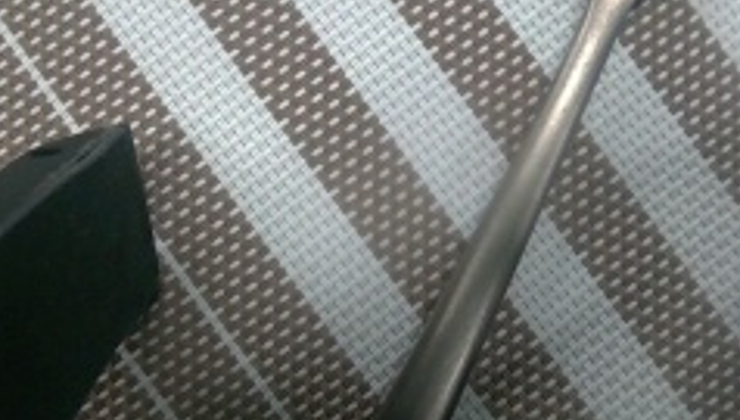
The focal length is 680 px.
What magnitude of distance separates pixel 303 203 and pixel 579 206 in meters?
0.039

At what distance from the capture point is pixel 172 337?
0.318 ft

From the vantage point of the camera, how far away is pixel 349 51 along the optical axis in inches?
3.75

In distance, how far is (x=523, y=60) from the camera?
0.093 metres

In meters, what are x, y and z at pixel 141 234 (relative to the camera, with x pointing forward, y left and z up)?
(0.084, 0.027, -0.003)

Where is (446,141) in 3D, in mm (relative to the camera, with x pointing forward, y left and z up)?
(94, -11, 10)

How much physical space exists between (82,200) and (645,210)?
7.0 centimetres

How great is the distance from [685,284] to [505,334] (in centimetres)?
2.6

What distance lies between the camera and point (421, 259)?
0.094 m

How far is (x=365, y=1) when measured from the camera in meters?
0.095

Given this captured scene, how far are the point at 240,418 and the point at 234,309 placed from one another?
1.5 cm

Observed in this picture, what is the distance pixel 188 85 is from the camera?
0.318 ft

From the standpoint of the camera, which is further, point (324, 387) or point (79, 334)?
point (324, 387)

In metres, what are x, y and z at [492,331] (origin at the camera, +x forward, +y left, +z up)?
(0.093, -0.017, -0.017)

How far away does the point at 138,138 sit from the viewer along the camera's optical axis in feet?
0.320

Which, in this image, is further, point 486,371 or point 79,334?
point 486,371

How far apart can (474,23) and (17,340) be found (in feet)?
0.219

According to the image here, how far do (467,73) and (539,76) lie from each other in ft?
0.033

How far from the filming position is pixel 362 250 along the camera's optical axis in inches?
3.73

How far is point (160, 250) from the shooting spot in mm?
97
